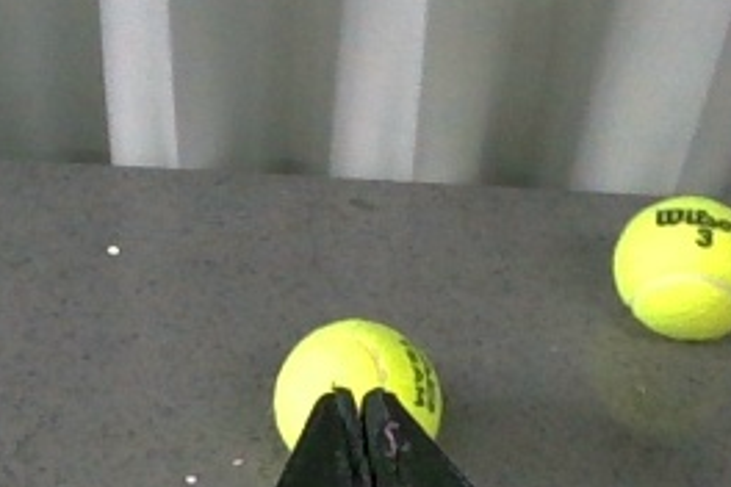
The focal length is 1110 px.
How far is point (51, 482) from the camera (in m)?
0.454
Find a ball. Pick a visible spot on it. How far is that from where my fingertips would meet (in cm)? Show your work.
Where the fingertips would meet: pixel (331, 434), depth ~ 10.2 cm
Ball: pixel (693, 267), depth ~ 50.6 cm
Ahead = object depth - fingertip depth = 50.6 - 10.2 = 40.4 cm
Right of the fingertips ~ 20.2 cm
Down from the fingertips ~ 0.9 cm
Straight-line distance = sqrt(ahead**2 + right**2 + down**2) = sqrt(40.4**2 + 20.2**2 + 0.9**2) = 45.2 cm
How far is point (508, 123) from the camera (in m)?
0.631
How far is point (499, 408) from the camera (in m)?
0.499
